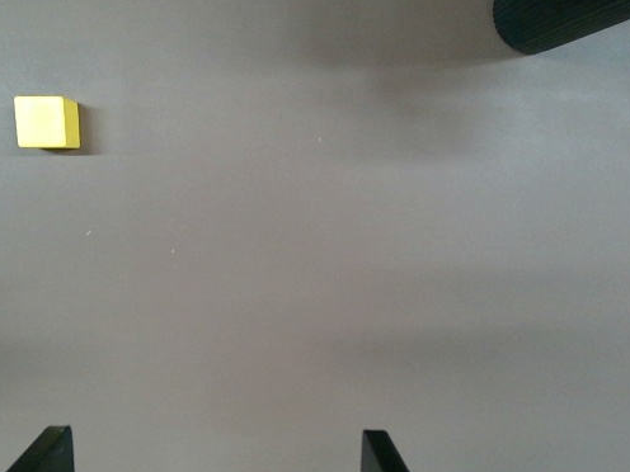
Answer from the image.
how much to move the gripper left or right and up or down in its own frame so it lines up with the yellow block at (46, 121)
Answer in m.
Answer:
0.194 metres to the left, 0.163 metres up
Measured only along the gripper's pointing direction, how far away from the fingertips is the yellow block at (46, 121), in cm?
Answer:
34.7 centimetres
